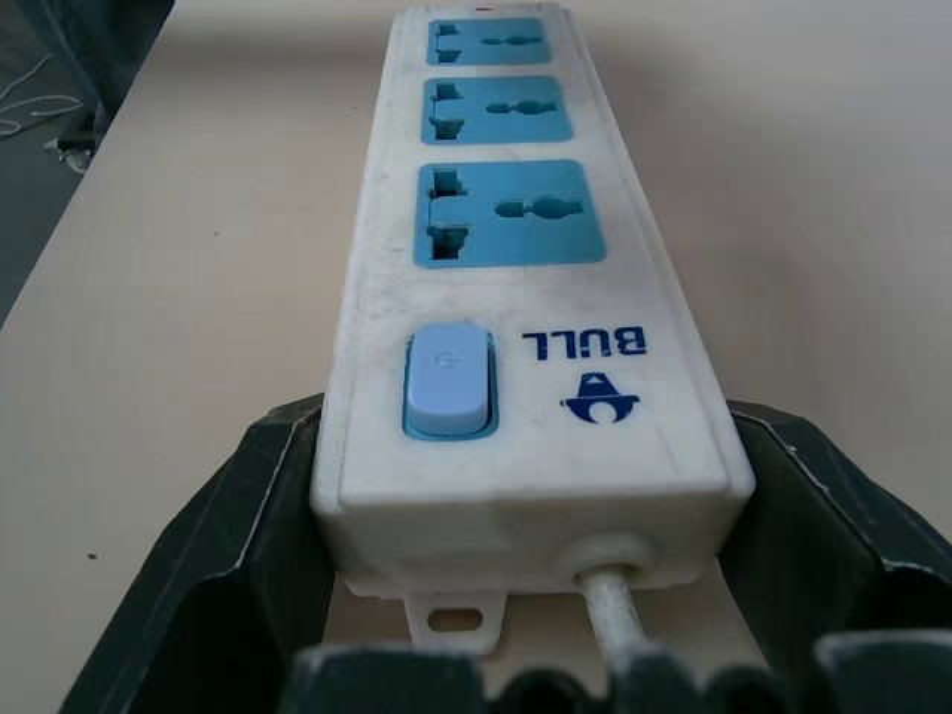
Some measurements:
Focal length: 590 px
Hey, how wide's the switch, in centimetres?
1.1cm
